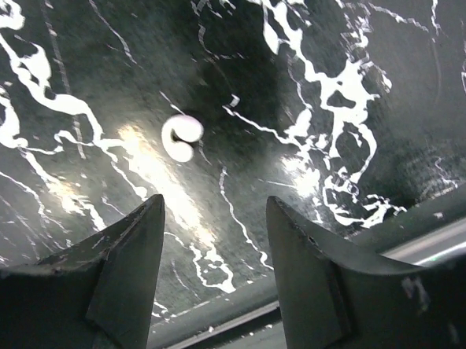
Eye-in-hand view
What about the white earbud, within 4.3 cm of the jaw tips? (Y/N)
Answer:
N
